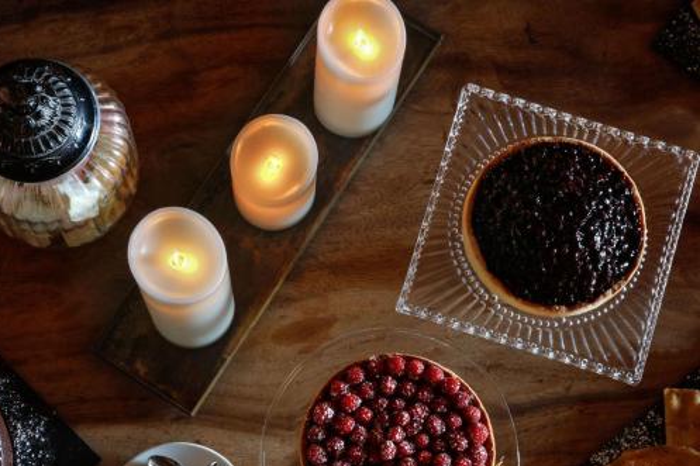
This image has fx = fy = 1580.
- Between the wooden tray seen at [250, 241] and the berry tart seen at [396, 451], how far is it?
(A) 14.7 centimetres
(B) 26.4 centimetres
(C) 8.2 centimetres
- B
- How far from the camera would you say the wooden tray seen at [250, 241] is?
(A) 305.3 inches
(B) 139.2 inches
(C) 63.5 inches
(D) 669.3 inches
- C
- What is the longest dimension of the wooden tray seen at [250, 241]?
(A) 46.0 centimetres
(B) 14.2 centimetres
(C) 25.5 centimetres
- A
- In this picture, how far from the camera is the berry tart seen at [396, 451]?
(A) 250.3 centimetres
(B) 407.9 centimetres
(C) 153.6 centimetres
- C
